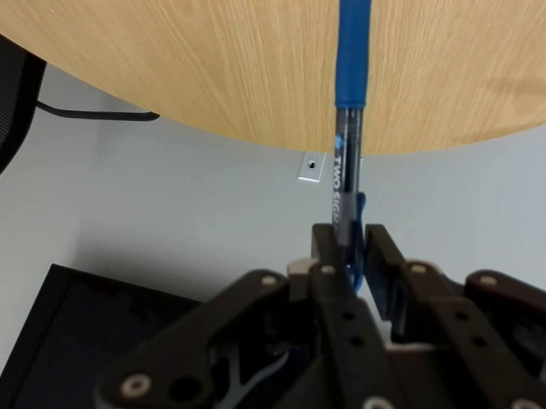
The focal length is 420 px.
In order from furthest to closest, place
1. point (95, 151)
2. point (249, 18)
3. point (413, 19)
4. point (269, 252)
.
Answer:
point (95, 151) > point (269, 252) > point (249, 18) > point (413, 19)

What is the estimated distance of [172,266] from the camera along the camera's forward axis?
4.846 feet

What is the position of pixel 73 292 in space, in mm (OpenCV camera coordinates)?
(-689, 304, 1441)

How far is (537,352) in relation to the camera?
109 mm

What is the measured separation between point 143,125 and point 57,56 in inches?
39.58

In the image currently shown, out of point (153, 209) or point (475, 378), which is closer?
point (475, 378)

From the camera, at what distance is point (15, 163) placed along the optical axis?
1682 millimetres

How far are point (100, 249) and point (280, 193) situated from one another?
69.6cm

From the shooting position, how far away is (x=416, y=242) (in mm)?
1442

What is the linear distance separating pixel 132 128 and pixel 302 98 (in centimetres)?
123.3

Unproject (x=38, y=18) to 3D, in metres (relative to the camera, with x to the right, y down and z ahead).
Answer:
(-0.331, -0.264, 0.591)

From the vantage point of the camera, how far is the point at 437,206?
146.6 cm

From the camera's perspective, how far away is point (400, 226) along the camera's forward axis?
1464 millimetres

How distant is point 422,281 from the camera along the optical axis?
0.401 feet

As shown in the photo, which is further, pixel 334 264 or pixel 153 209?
pixel 153 209

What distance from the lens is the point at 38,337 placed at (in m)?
1.401

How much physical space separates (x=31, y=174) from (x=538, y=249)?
73.88 inches

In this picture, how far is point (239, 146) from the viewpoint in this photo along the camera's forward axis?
1.580 metres

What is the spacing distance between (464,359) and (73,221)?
1.700m

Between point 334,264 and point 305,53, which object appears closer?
point 334,264

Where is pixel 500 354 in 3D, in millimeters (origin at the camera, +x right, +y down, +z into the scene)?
(46, 30, 85)

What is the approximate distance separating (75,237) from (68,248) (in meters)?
0.046

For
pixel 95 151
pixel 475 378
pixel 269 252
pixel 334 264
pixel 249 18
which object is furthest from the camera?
pixel 95 151
